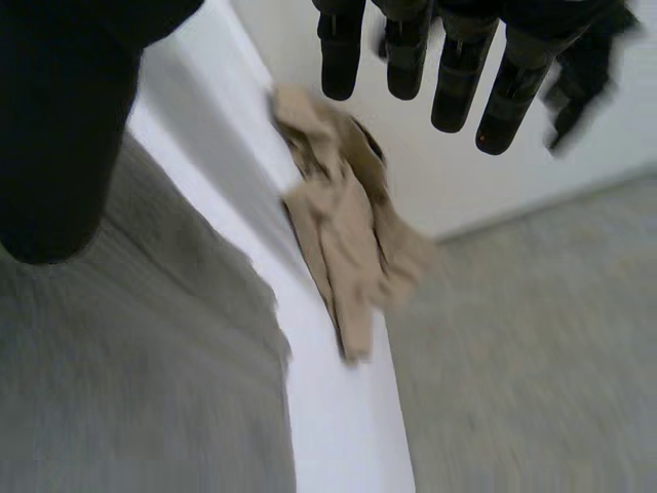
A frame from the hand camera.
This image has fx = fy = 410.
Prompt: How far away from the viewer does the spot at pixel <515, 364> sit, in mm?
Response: 626

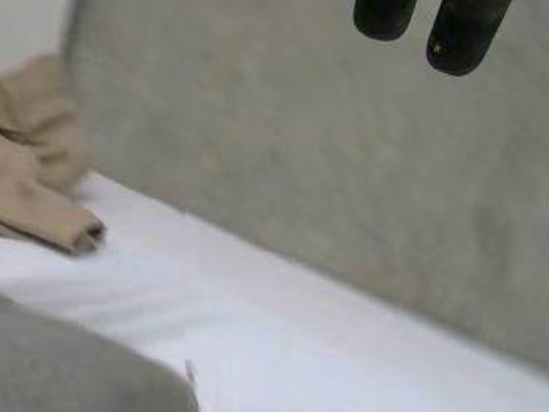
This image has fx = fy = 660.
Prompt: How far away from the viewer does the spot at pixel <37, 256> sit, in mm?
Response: 484

